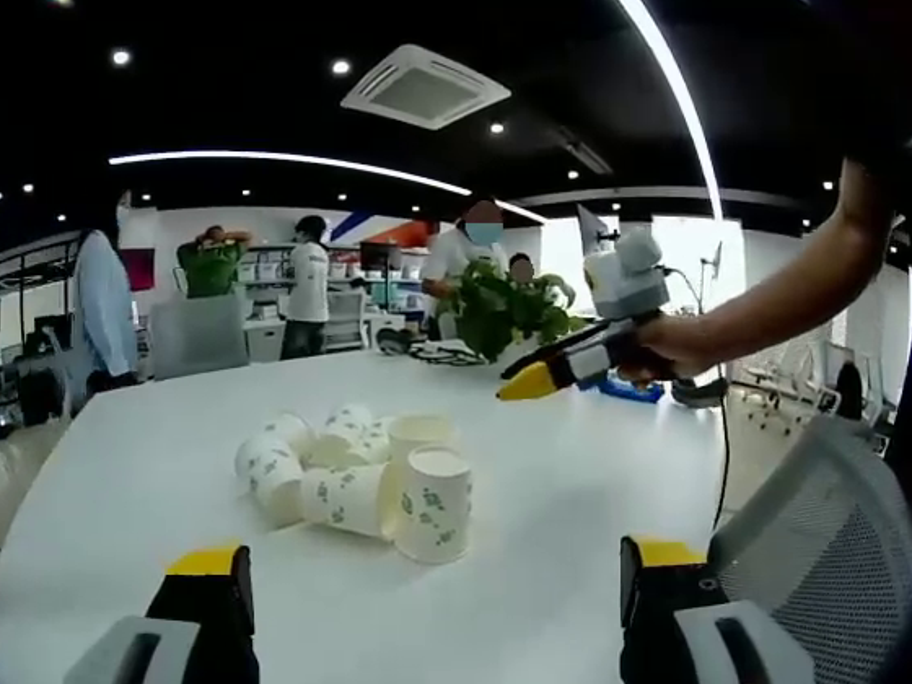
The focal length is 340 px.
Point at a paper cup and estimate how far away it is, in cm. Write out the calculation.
Pixel: (430, 533)
Endpoints: (401, 502), (470, 507)
Size in pixels = √((470 - 401)² + (507 - 502)²) = 69 px
Physical size ≈ 5.6 cm
Distance from the camera = focal length × physical size / size in pixels = 340 × 5.6 / 69 = 27.6 cm
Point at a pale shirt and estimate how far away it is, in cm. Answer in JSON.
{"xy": [306, 305], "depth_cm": 232.8}
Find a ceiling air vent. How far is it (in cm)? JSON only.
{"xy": [419, 88], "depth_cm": 182.6}
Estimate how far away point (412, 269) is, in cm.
581.5
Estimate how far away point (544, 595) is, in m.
0.225
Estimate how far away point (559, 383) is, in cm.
28.8
